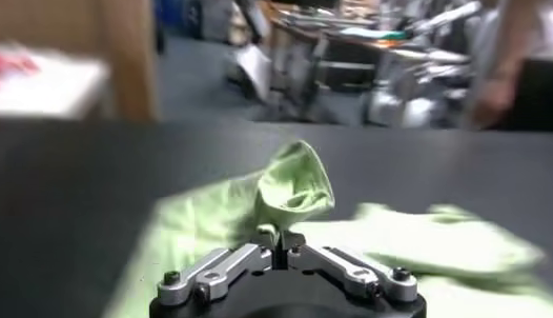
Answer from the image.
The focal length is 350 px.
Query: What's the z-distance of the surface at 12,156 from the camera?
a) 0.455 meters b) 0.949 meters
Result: a) 0.455 meters
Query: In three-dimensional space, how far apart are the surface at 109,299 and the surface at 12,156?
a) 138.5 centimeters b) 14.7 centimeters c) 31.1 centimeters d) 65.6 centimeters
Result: c) 31.1 centimeters
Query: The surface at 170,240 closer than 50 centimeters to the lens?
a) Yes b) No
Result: a) Yes
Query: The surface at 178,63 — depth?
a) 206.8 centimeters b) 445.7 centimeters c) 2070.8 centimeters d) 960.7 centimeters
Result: b) 445.7 centimeters
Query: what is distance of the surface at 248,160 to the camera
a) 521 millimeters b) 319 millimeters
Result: a) 521 millimeters
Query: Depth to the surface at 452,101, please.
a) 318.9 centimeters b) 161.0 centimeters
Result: a) 318.9 centimeters
